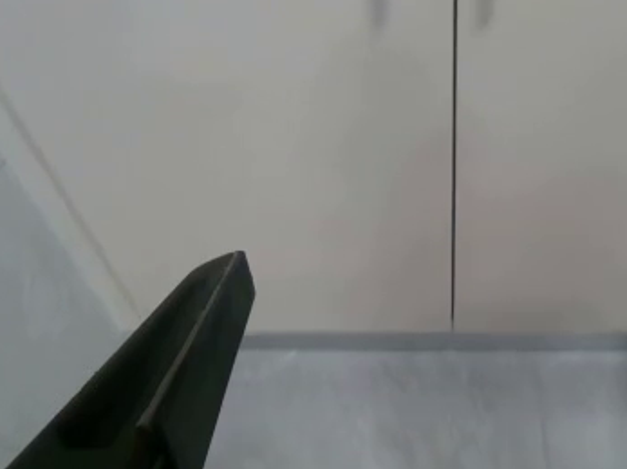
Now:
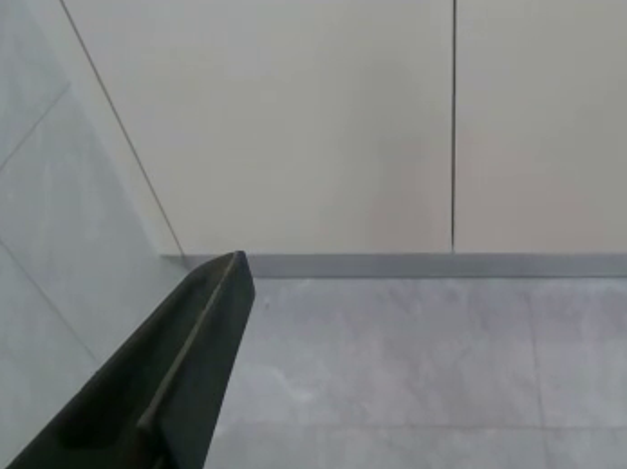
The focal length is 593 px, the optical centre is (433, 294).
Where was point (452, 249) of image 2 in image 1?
[452, 327]
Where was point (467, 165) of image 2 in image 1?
[469, 246]
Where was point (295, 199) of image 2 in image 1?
[274, 279]
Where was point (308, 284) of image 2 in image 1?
[293, 354]
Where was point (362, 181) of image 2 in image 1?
[349, 261]
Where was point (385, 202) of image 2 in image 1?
[376, 283]
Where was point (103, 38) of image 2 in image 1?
[40, 115]
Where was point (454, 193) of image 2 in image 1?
[455, 274]
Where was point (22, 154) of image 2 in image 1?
out of view
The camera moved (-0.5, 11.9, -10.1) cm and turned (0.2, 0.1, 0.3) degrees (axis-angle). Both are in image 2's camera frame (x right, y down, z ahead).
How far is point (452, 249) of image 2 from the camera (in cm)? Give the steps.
Match in image 1: (452, 327)
Lens distortion: small
With the camera's turn undone = (452, 327) rotated by (-0.2, -0.1, -0.3) degrees = (451, 329)
Disparity in y = 329 - 249 = 80 px
Pixels from centre = 329 - 294 = 35 px
Depth = (focal length × move down - pixels from centre × move ahead) / disparity = (593 × 11.9 - 35 × (-10.1)) / 80 = (7056.7 - (-353.5)) / 80 = 7410.2 / 80 = 92.6 cm
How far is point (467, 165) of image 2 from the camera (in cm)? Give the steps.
Match in image 1: (469, 246)
Lens distortion: small
With the camera's turn undone = (469, 246) rotated by (-0.2, -0.1, -0.3) degrees = (468, 248)
Disparity in y = 248 - 165 = 83 px
Pixels from centre = 248 - 294 = -46 px
Depth = (focal length × move down - pixels from centre × move ahead) / disparity = (593 × 11.9 - (-46) × (-10.1)) / 83 = (7056.7 - 464.6) / 83 = 6592.1 / 83 = 79.4 cm
